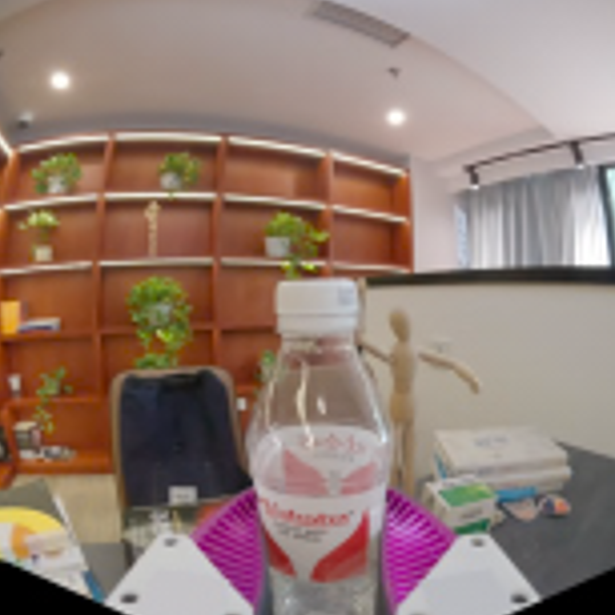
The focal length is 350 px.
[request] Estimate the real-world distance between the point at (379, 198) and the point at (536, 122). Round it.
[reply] 1.5 m
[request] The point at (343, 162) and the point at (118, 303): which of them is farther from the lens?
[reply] the point at (343, 162)
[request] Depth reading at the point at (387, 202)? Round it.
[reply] 3.0 m
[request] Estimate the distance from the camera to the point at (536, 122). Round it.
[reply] 1.9 m
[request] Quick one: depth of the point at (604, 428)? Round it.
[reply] 0.5 m
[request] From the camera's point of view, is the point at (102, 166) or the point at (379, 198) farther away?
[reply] the point at (379, 198)
